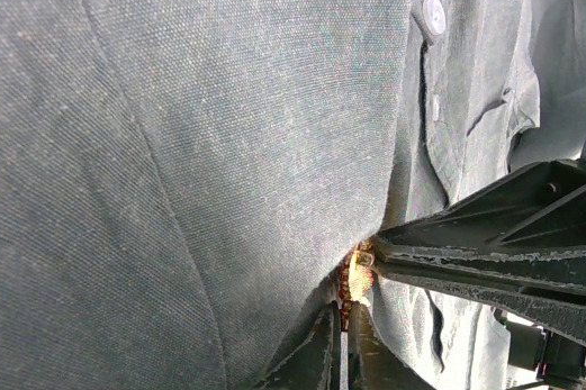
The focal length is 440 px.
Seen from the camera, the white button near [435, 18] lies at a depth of seven inches.
